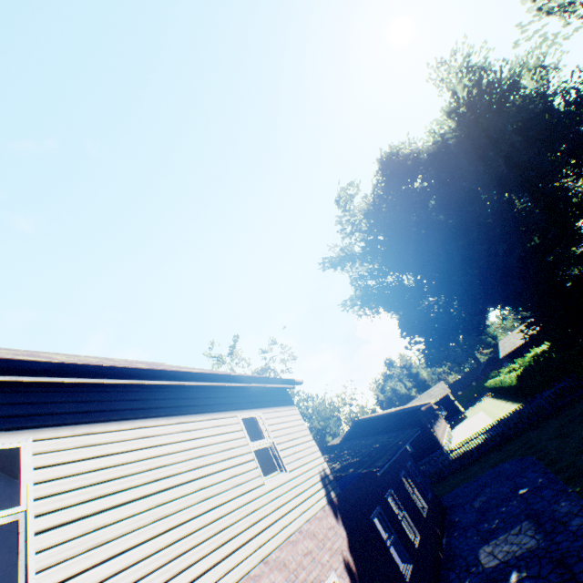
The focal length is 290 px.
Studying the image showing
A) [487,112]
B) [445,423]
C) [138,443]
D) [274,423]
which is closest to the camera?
[138,443]

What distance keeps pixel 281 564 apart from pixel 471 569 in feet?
24.3

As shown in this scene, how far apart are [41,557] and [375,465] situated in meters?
7.79

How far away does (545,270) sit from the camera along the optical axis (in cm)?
2648

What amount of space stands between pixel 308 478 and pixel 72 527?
5427 mm

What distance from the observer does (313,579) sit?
17.8 ft

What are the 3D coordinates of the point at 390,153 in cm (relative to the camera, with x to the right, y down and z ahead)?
(1010, -1411, 2980)

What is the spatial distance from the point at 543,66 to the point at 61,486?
111ft

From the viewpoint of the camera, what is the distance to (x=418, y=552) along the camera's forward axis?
9328 millimetres

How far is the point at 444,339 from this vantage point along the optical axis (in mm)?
29297

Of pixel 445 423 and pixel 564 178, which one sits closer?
pixel 564 178

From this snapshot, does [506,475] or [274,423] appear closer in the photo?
[274,423]

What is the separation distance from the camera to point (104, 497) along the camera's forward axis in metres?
3.74

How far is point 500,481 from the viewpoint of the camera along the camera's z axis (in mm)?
13602

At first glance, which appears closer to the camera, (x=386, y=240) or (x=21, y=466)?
(x=21, y=466)

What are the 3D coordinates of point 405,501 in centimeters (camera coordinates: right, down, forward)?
(443, 814, 1130)

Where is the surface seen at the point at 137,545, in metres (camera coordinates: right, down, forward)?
(-1.94, 3.20, 3.67)

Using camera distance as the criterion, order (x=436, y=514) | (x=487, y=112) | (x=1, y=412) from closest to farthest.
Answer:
(x=1, y=412)
(x=436, y=514)
(x=487, y=112)

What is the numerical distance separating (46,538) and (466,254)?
3552 cm

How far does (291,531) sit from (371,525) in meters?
3.77

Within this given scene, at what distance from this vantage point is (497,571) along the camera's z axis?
7.83 m

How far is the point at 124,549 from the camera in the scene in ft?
11.6

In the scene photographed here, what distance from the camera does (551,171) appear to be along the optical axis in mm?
28516
